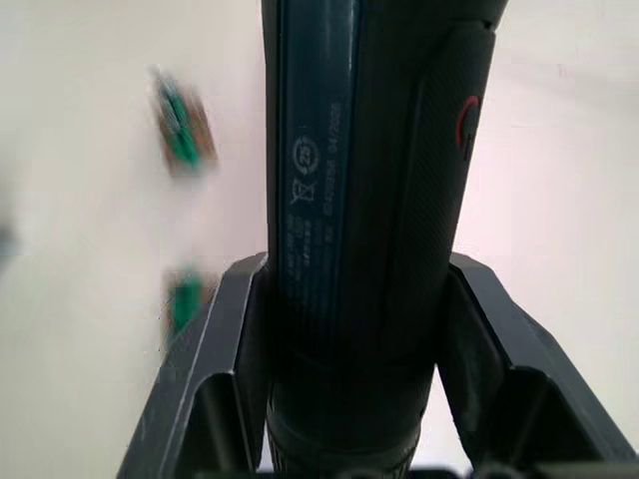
what is distance of the spot at pixel (183, 340) to the camera
[a] 0.026 m
[b] 0.041 m
[c] 0.063 m
Answer: c
what is distance of the spot at pixel (323, 227) to the camera
[a] 0.062 m
[b] 0.132 m
Answer: a
what is distance of the spot at pixel (279, 164) to the camera
[a] 0.016 m
[b] 0.064 m
[c] 0.032 m
[d] 0.008 m
Answer: b
what is distance of the spot at pixel (454, 333) to the camera
[a] 0.073 m
[b] 0.115 m
Answer: a
what is distance of the spot at pixel (194, 142) to the camera
[a] 0.108 m
[b] 0.299 m
[c] 0.152 m
[d] 0.213 m
Answer: d
what is distance of the spot at pixel (394, 453) to the camera
[a] 0.053 m
[b] 0.126 m
[c] 0.082 m
Answer: c
